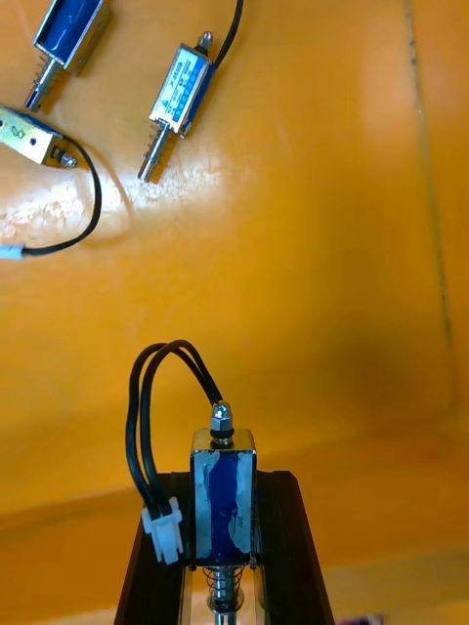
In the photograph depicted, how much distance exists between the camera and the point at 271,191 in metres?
0.173

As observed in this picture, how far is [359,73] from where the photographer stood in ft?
0.523

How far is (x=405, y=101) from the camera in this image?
0.162m

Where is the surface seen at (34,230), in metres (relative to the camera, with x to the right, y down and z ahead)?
(-0.089, -0.034, 0.179)

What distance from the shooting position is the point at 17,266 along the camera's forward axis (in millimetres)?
184

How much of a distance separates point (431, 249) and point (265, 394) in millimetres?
107

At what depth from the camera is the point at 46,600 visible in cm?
16.9

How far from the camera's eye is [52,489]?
21.8cm

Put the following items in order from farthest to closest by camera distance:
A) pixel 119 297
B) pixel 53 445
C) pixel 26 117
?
1. pixel 53 445
2. pixel 119 297
3. pixel 26 117

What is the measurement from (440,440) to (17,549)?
0.747 feet

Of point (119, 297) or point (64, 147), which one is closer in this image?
point (64, 147)

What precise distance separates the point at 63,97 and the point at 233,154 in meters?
0.077

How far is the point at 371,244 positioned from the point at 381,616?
155 mm

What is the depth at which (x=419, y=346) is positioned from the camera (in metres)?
0.191

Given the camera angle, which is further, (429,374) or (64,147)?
(429,374)

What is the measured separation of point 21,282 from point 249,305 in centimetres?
11.2

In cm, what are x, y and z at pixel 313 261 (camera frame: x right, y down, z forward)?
(4.2, -2.0, 18.1)

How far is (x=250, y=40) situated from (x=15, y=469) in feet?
0.813

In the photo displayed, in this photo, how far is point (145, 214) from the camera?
17.6 cm

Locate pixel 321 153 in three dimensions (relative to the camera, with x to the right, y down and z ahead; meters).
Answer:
(0.043, -0.066, 0.168)

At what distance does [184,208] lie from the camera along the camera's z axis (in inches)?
6.91

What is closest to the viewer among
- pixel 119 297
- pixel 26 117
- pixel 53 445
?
pixel 26 117
